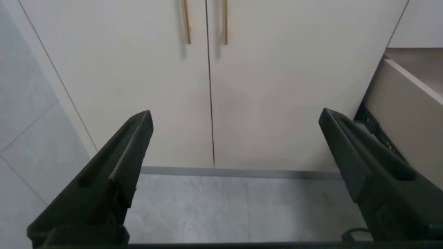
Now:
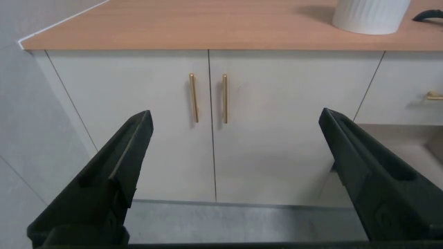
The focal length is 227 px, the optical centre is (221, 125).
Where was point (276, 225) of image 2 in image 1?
[284, 196]
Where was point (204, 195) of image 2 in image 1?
[200, 159]
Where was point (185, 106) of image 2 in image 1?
[174, 23]
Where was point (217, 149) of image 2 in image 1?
[215, 91]
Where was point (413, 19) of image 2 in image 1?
out of view
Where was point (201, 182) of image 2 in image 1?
[197, 140]
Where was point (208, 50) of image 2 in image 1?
out of view
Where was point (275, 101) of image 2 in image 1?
[289, 13]
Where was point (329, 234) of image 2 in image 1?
[346, 205]
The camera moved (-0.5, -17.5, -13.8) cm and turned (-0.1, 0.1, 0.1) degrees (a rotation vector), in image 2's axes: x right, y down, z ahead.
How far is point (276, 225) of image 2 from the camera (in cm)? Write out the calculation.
Match in image 1: (284, 196)
Lens distortion: small
With the camera's turn undone = (284, 196) rotated by (0.1, -0.1, -0.1) degrees = (284, 195)
Shift in y = 195 - 225 = -30 px
Pixels from centre = 195 - 125 = 70 px
Depth = (focal length × move down - pixels from centre × move ahead) / shift = (227 × (-17.5) - 70 × (-13.8)) / (-30) = (-3972.5 - (-966)) / (-30) = -3006.5 / (-30) = 100.2 cm
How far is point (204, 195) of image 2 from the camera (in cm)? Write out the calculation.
Match in image 1: (200, 159)
Lens distortion: small
With the camera's turn undone = (200, 159) rotated by (0.1, -0.1, -0.1) degrees = (200, 159)
Shift in y = 159 - 195 = -36 px
Pixels from centre = 159 - 125 = 34 px
Depth = (focal length × move down - pixels from centre × move ahead) / shift = (227 × (-17.5) - 34 × (-13.8)) / (-36) = (-3972.5 - (-469.2)) / (-36) = -3503.3 / (-36) = 97.3 cm
